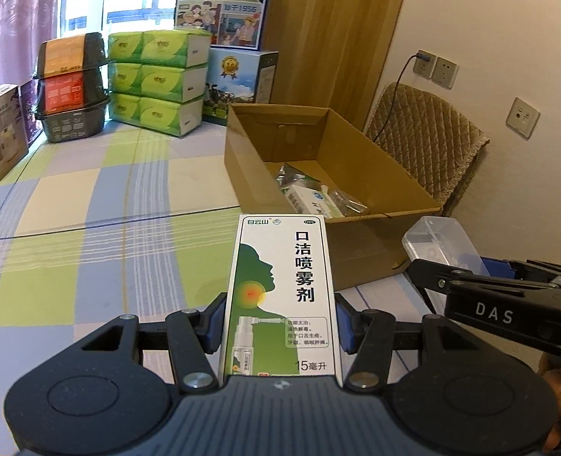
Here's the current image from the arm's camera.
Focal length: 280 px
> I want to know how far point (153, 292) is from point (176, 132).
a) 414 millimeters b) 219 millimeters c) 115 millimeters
a) 414 millimeters
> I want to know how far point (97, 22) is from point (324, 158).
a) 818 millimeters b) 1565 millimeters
b) 1565 millimeters
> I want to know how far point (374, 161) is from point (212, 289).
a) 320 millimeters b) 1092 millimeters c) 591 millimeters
a) 320 millimeters
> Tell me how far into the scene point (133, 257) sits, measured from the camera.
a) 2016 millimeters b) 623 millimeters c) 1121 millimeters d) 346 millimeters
d) 346 millimeters
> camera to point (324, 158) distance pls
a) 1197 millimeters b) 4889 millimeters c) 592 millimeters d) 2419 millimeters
c) 592 millimeters
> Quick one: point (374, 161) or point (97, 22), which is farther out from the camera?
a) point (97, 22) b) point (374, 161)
a) point (97, 22)
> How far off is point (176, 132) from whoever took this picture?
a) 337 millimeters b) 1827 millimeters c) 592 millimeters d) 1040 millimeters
c) 592 millimeters
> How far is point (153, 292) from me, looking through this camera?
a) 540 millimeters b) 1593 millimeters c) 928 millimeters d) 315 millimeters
d) 315 millimeters
